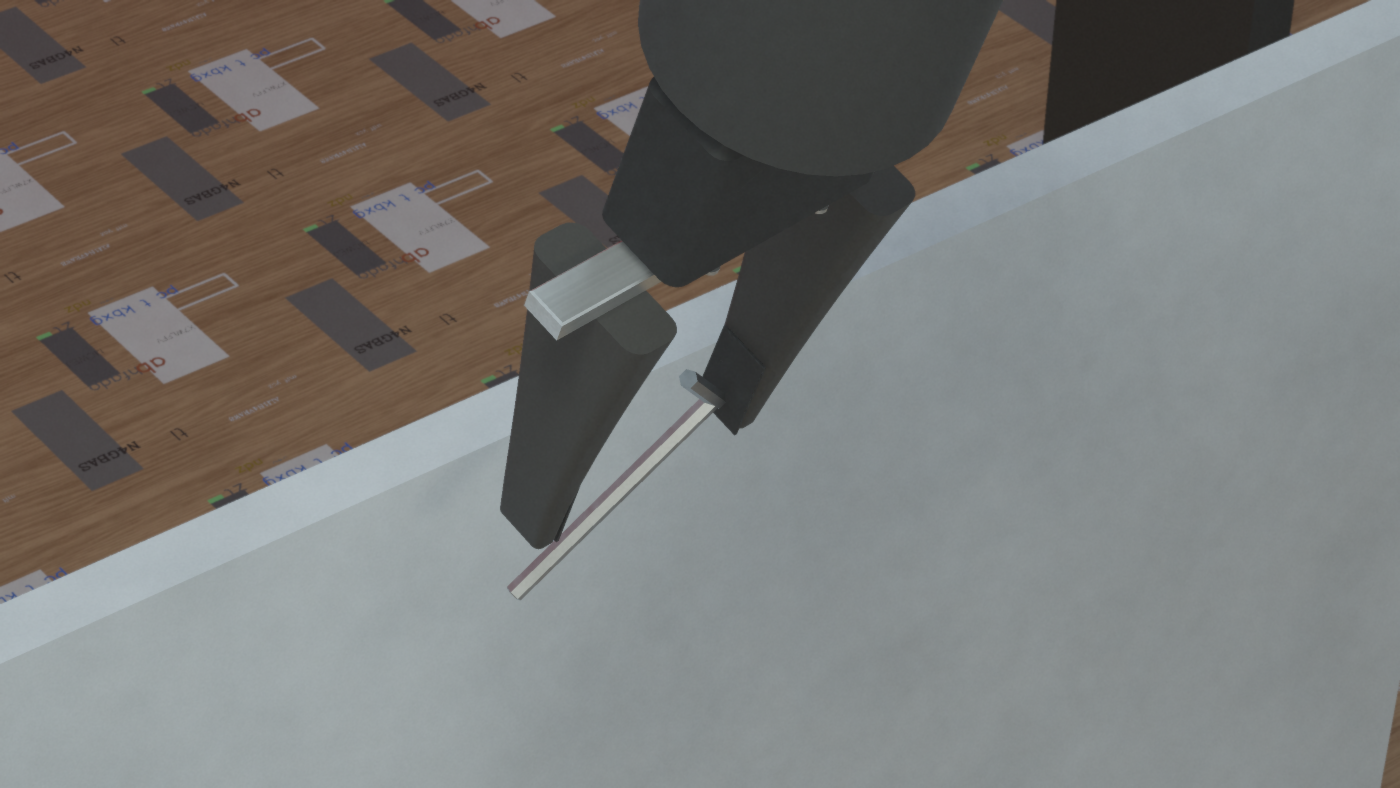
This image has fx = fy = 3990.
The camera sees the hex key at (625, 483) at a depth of 972 mm.
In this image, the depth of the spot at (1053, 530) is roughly 1280 mm.
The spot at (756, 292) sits 949 mm from the camera.
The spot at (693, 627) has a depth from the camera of 1185 mm.
